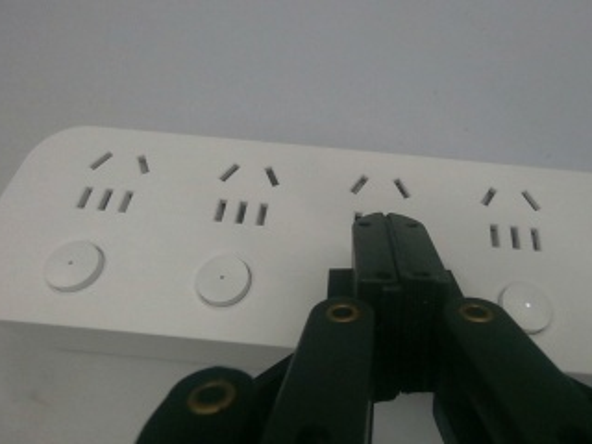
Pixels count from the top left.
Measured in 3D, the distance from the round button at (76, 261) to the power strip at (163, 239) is 0.9 in.
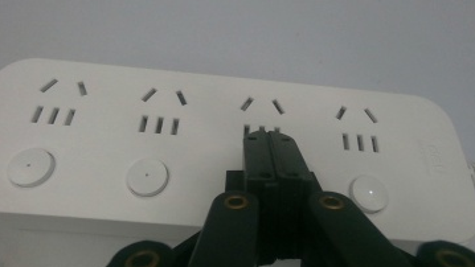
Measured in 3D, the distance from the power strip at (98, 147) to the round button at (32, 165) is 0.9 in.
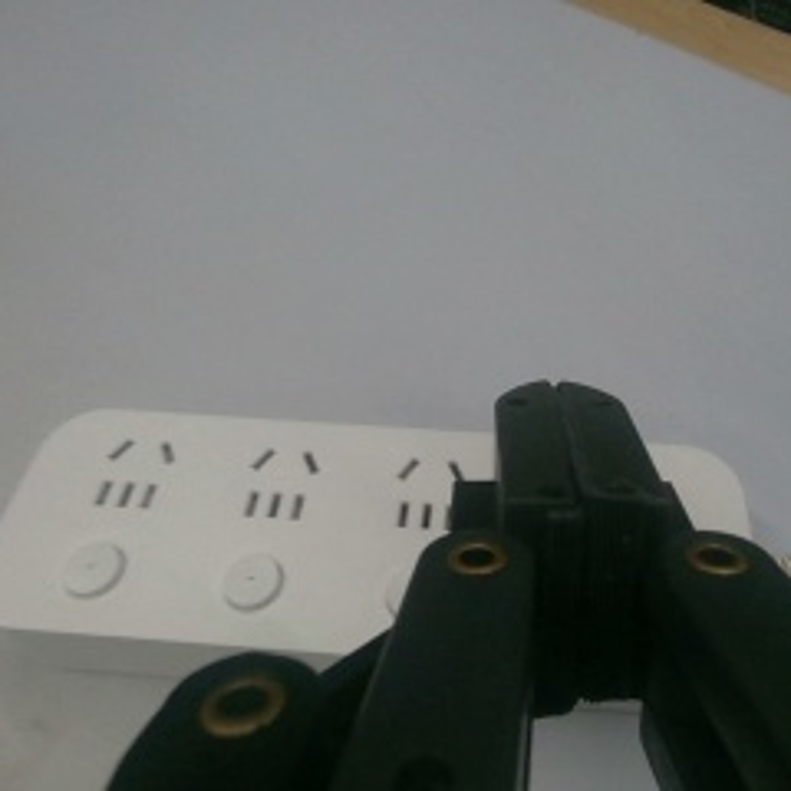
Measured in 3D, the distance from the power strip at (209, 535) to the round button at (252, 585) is 0.8 in.
